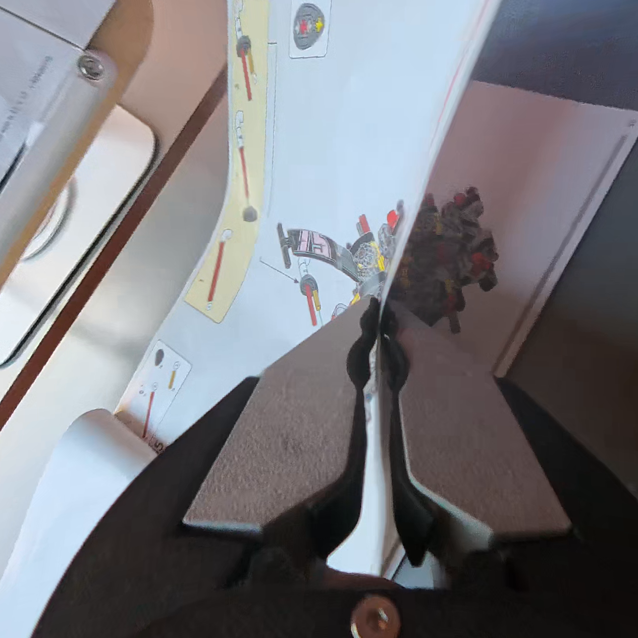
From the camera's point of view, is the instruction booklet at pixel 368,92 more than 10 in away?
no

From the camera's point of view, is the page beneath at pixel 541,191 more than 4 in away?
yes

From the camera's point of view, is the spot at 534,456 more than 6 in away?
no

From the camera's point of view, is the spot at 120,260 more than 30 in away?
no

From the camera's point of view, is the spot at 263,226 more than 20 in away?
no

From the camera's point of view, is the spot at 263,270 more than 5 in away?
yes

